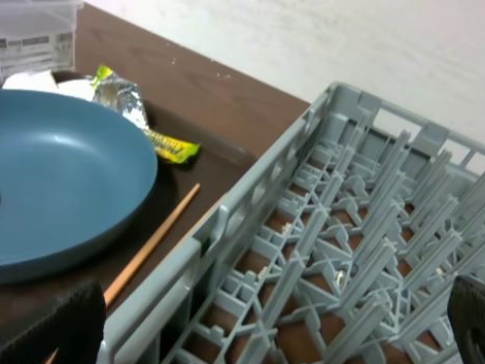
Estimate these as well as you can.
Right or left: which way to slide the gripper toward the plate located at (x=45, y=174)?
Left

Find a chopstick and give the pixel.
(x=154, y=247)

The rack located at (x=385, y=258): how far in front of the fingers, along the direction the hand points, in centimetres? Roughly is fine. Don't use digits.
Twelve centimetres

